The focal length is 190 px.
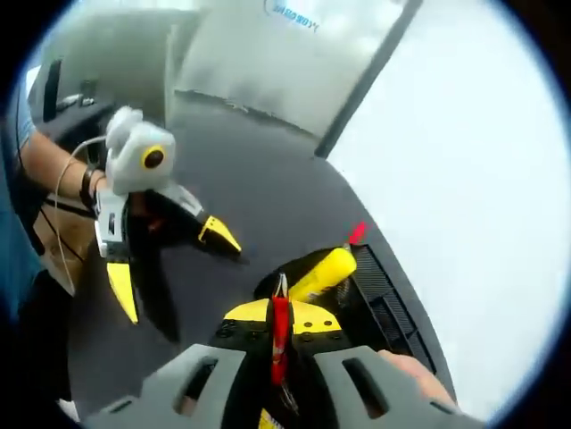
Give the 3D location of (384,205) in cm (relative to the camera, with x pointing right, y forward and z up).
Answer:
(32.8, 55.8, 2.9)

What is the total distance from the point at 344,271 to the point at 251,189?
280 mm

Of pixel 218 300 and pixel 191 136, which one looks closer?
pixel 218 300

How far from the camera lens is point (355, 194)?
2.227ft

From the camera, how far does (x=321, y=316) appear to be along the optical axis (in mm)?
86

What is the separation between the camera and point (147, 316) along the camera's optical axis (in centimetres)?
13.6

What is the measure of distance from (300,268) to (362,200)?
1.729 ft

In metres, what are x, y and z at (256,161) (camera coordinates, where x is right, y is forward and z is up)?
(-0.075, 0.501, 0.144)

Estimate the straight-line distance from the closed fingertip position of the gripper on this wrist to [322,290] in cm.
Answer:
6.5

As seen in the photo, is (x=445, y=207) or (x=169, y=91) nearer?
(x=445, y=207)

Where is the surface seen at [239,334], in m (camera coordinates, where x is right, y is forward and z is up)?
(-0.019, 0.066, -0.051)

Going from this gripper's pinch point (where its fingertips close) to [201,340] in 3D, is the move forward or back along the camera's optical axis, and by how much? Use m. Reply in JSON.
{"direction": "forward", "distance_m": 0.022}

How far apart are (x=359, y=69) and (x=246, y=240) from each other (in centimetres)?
84.4

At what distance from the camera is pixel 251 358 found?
51 mm

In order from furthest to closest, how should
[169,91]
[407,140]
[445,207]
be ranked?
[169,91], [407,140], [445,207]

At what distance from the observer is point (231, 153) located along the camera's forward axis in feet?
1.551

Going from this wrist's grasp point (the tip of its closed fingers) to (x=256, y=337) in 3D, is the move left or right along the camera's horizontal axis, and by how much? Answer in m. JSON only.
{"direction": "left", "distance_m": 0.023}

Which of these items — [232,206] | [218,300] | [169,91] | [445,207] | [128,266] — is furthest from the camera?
[169,91]

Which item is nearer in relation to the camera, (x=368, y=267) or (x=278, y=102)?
(x=368, y=267)

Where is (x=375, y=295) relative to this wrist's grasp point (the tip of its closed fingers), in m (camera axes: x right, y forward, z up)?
(0.095, 0.059, -0.039)

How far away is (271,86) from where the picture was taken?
2.065 feet

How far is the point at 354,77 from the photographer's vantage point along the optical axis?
633mm

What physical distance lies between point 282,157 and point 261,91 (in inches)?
12.40

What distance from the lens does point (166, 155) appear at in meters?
0.157

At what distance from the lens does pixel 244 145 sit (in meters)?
0.553

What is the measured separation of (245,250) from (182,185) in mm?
166

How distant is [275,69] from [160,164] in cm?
66.9
